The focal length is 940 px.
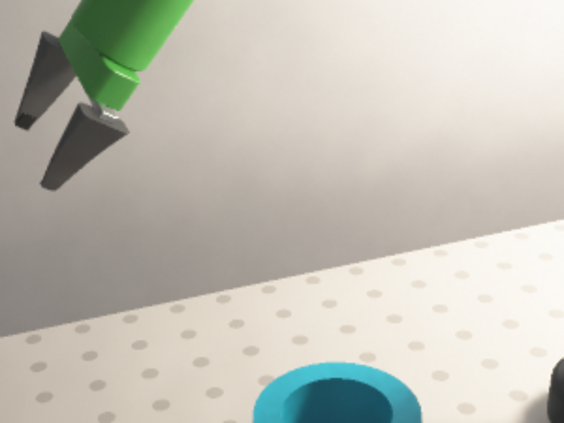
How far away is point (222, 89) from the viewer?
0.943 meters

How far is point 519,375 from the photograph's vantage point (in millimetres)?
743

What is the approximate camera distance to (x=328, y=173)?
1.023m

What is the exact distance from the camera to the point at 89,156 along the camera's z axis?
72.3 cm
